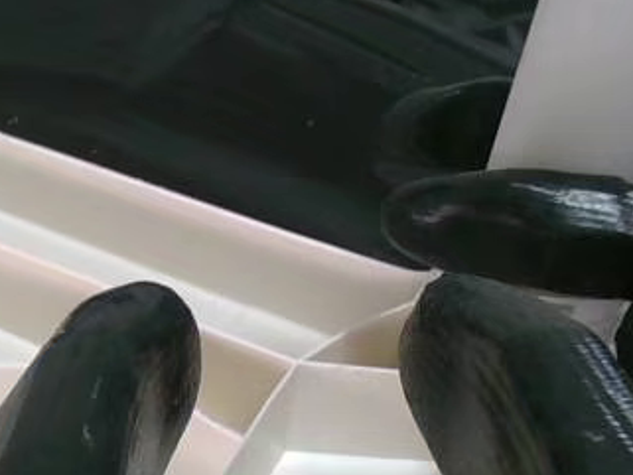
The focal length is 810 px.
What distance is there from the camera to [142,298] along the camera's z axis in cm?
9.1

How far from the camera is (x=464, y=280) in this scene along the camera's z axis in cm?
9.3

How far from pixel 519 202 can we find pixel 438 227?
18 millimetres

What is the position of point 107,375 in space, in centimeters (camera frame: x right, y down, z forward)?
(-1.9, 1.2, 7.1)

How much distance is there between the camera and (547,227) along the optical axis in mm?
177

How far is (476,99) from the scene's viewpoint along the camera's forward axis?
22.3 centimetres

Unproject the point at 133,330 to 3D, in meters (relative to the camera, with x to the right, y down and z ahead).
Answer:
(-0.019, 0.010, 0.082)

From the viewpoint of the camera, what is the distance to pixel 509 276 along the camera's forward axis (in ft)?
0.60

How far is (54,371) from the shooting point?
0.230ft

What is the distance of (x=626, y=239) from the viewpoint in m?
0.18

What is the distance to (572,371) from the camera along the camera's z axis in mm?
71

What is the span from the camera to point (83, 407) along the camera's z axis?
6.5cm

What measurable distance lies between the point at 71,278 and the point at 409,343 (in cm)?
14.1

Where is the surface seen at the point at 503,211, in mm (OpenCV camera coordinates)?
(39, -5, 178)
